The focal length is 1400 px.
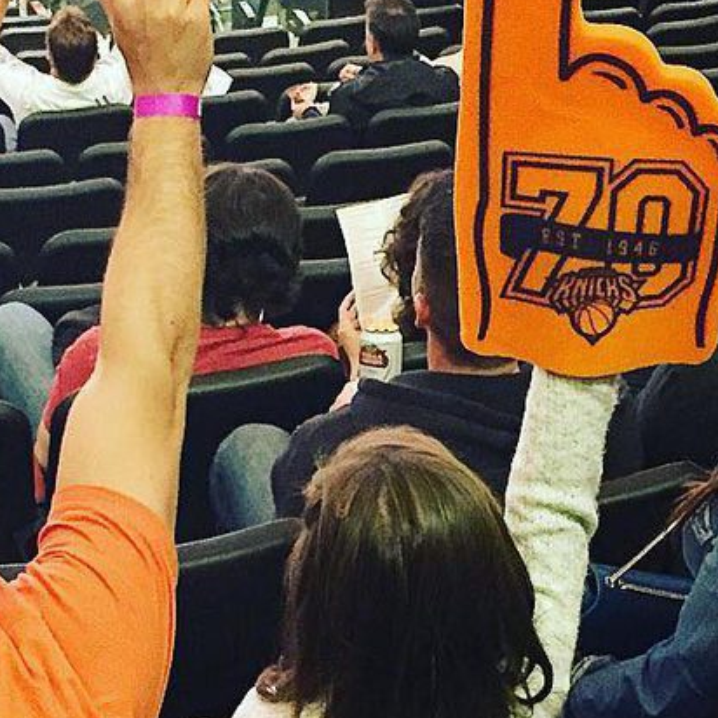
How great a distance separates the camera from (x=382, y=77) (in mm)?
4690

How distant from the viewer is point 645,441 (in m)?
2.50

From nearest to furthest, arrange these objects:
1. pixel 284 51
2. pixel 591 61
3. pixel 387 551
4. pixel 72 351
pixel 591 61, pixel 387 551, pixel 72 351, pixel 284 51

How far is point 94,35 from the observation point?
4.83 m

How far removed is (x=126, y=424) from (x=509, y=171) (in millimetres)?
368

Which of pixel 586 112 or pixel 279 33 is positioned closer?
pixel 586 112

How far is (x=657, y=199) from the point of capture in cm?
108

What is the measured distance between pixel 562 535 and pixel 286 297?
1391mm

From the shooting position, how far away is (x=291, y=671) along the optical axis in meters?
1.35

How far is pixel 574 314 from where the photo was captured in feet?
3.73

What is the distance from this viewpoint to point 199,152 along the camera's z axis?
1273mm

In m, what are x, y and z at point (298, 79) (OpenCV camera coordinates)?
(-0.24, -1.09, 5.62)

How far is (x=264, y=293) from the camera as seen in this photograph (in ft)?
8.75

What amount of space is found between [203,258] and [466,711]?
49cm

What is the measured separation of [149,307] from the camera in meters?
1.20

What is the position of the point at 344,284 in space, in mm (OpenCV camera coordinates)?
(-38, -172, 3341)

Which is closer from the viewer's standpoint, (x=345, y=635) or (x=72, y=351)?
(x=345, y=635)

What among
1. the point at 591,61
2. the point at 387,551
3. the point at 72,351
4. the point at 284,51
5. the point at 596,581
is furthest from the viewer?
the point at 284,51

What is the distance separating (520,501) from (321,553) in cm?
20

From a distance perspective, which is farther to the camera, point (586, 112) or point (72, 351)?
point (72, 351)

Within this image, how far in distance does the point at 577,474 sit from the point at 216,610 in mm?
664

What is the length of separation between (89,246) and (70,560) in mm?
2377

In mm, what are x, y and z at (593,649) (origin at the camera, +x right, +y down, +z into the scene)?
(349, 436, 2127)
